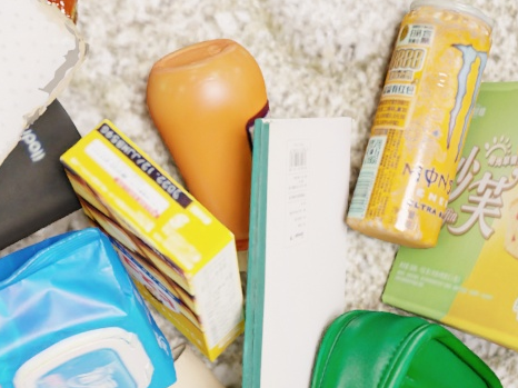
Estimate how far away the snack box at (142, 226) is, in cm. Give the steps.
Edge pixels: (61, 156), (242, 327)
Real size: about 12.8 cm
Apparent size = sqrt((242 - 61)^2 + (327 - 156)^2) = 249 px
Focal length: about 1020 px
Distance from the camera = focal length * real size / apparent size = 1020 * 12.8 / 249 = 52.4 cm
